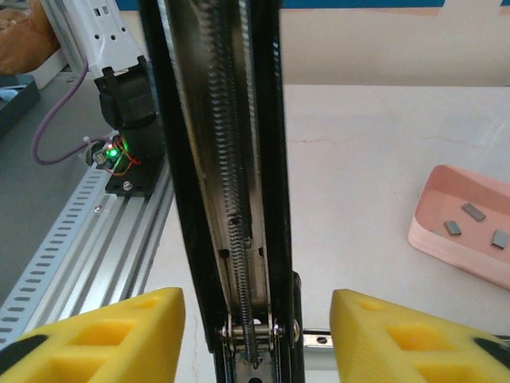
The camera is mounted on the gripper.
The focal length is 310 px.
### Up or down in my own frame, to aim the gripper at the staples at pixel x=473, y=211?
You'd move down.

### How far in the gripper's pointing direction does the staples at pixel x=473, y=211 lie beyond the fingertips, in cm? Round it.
It's 28 cm.

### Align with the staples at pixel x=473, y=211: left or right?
It's right for the staples at pixel x=473, y=211.

